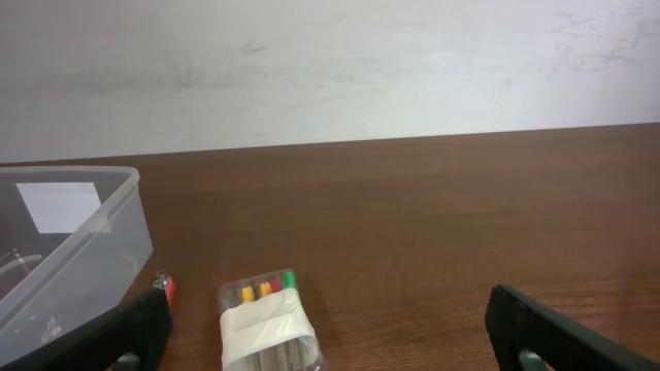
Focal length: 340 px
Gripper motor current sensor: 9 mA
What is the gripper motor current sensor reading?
9 mA
Need the farther of the spot at column 51, row 234 and the spot at column 171, row 167 from the camera. Return JSON.
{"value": "spot at column 171, row 167"}
Which is the more distant of the spot at column 333, row 289 and the spot at column 195, row 30? Return JSON.
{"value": "spot at column 195, row 30"}
The pack at pixel column 266, row 319 from the spot at column 195, row 30, distance in centimetres? Round it. Return JSON.
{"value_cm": 47}
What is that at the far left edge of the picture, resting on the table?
A translucent plastic bin
How far back from the lens is the pack at pixel column 266, row 319 in centimetres? Round it. Return JSON.
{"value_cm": 25}
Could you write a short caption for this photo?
A robot gripper hovers over a brown wooden table with a clear plastic bin and a pack of colorful pens.
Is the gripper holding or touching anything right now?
No, the gripper doesn't appear to be holding or touching anything.
